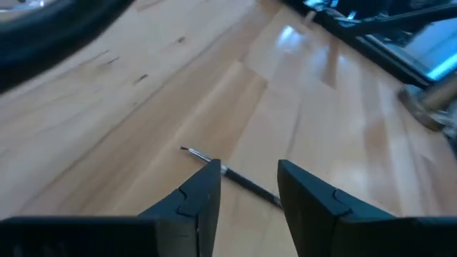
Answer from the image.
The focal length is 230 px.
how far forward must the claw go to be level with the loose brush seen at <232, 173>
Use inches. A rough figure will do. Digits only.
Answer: 2
